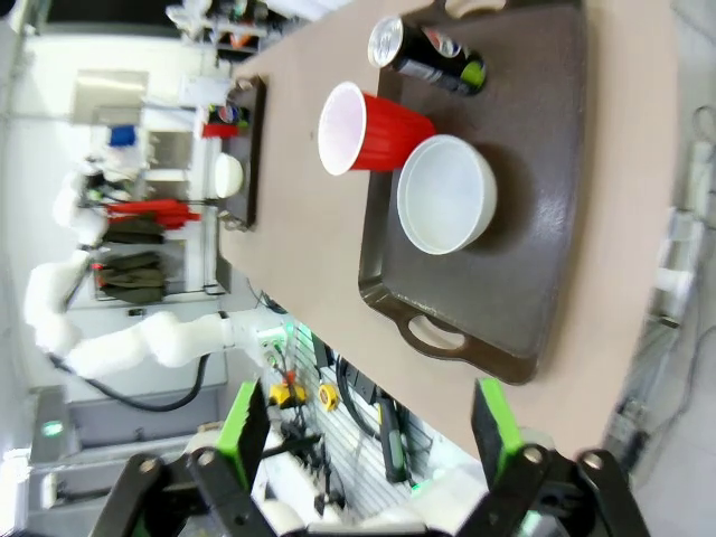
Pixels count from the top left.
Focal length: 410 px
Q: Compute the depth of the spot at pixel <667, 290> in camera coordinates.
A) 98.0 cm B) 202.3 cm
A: A
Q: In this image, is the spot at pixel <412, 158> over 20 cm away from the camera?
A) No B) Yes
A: B
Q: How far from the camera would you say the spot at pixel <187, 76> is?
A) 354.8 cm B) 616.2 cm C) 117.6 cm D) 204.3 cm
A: A
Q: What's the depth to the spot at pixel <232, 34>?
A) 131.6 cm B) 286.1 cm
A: B
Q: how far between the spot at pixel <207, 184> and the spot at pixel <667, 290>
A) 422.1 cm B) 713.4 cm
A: A
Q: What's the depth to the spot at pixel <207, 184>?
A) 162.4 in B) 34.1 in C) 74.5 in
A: A
